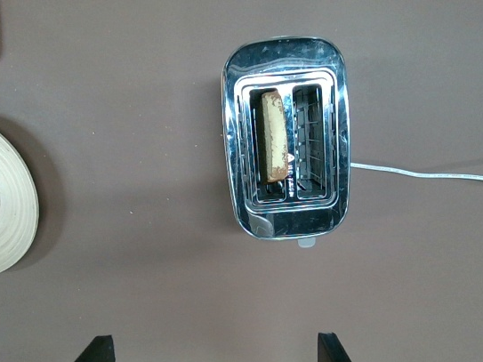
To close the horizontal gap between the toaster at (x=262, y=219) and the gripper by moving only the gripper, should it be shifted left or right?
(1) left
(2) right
(2)
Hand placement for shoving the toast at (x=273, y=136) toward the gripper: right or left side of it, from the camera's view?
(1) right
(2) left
(1)
